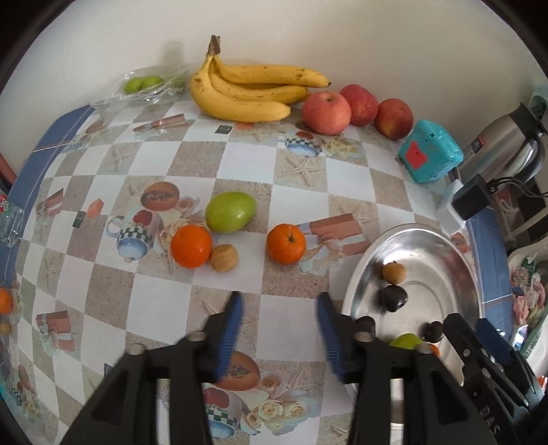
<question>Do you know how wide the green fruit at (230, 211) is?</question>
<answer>5.0 cm</answer>
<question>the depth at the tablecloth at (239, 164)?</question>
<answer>24.1 cm</answer>
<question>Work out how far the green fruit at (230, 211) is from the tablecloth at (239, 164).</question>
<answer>8.8 cm</answer>
